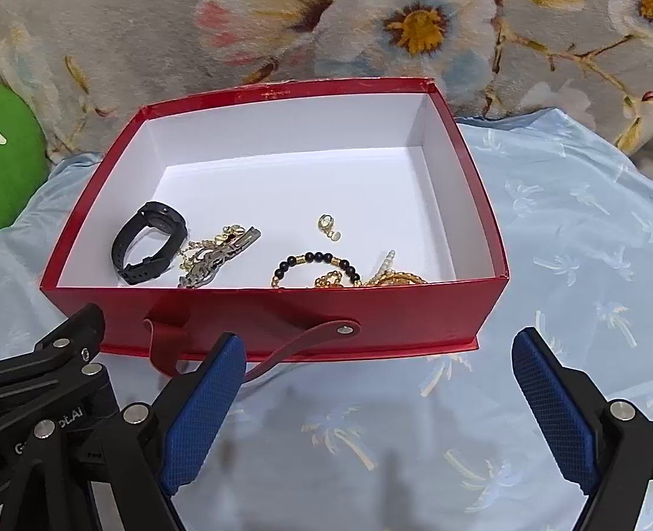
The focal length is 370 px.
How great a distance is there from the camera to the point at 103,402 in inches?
3.67

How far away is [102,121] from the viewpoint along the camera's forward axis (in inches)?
18.31

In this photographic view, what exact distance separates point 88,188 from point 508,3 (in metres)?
0.467

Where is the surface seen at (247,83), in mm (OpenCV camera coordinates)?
(-107, -226, 420)

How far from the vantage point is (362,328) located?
23.2 cm

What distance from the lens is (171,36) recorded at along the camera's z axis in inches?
14.25

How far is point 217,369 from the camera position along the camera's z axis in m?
0.098

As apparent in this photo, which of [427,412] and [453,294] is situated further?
[427,412]

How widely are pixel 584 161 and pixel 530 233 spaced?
6.11 inches

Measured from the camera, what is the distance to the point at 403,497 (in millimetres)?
191

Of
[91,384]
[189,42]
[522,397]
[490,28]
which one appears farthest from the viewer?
[189,42]

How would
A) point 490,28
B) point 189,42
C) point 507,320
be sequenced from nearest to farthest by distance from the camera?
point 507,320
point 490,28
point 189,42

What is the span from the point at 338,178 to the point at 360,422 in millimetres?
246

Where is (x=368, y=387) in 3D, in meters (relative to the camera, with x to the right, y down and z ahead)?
(0.027, 0.086, 0.250)

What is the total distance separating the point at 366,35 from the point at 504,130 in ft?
0.688

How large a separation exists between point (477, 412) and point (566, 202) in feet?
0.862

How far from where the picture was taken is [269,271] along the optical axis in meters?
0.317

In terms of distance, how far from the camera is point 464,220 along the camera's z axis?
27.2cm

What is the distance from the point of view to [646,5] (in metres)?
0.223

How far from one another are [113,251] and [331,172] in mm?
240

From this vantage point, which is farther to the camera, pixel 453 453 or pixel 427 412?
pixel 427 412

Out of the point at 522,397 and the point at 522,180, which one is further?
the point at 522,180

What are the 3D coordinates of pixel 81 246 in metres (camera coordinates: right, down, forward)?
(-0.214, -0.012, 0.268)
